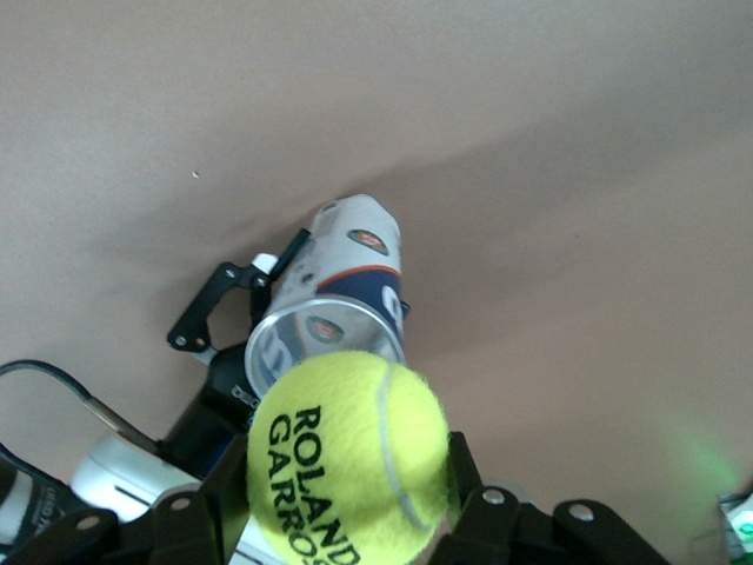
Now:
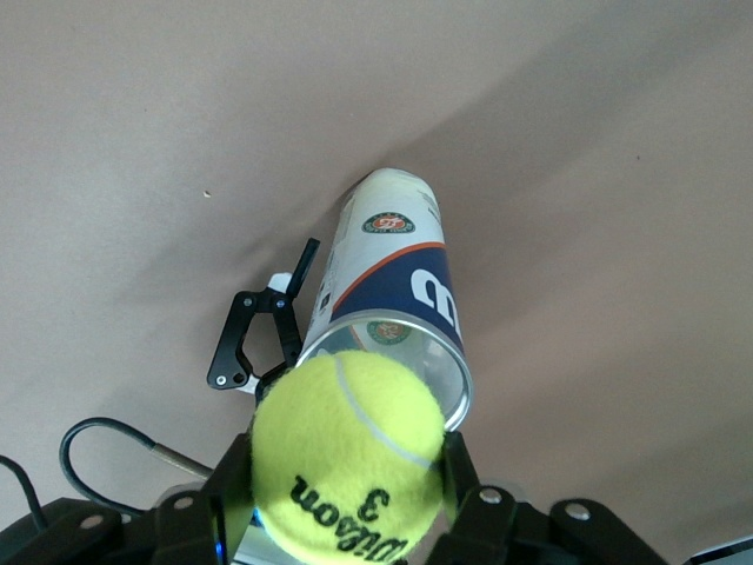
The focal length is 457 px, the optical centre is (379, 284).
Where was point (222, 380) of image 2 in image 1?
[183, 342]
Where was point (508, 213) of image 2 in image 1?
[462, 252]
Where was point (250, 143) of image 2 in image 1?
[248, 136]
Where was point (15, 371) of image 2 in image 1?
out of view
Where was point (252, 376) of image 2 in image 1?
[210, 346]
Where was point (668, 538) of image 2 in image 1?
out of view
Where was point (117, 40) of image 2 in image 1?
[149, 15]
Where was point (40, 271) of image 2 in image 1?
[2, 207]
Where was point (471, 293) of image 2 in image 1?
[415, 317]
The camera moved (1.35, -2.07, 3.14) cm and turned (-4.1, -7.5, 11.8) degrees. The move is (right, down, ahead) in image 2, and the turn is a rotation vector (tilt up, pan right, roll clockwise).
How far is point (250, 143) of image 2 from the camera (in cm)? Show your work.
Same point in image 1: (248, 136)
Lens distortion: small
Without the rotation = (248, 136) rotated by (4.1, 7.5, -11.8) degrees = (278, 129)
Disparity in x = 278 − 250 = 28 px
Pixels from centre = 278 − 379 = -101 px
Depth = (focal length × move right − pixels from centre × move ahead) ÷ disparity = (457 × 1.35 − (-101) × 3.14) ÷ 28 = (616.95 − (-317.14)) ÷ 28 = 934.09 ÷ 28 = 33.4 cm
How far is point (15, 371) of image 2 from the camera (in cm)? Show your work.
Same point in image 1: out of view, so can't triangulate
Estimated depth ≈ 44.6 cm
